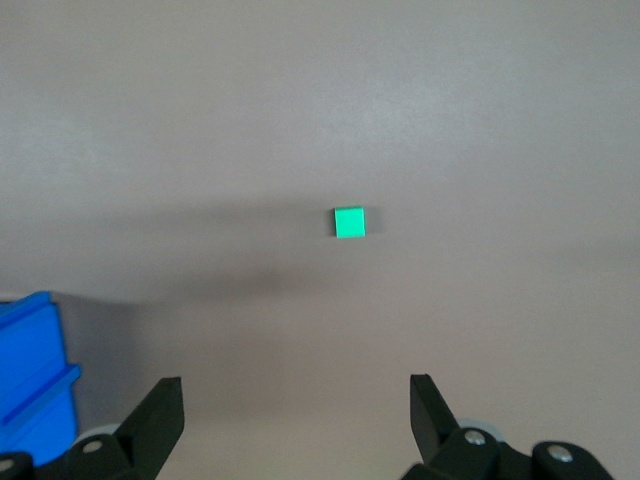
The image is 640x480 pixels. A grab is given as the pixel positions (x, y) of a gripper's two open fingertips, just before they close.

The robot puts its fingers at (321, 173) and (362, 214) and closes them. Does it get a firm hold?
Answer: No

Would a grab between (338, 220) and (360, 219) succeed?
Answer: No

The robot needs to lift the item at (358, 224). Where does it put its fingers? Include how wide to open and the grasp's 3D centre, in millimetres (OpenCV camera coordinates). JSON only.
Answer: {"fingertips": [[327, 220], [371, 219]], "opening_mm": 56, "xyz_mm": [35, -28, 505]}

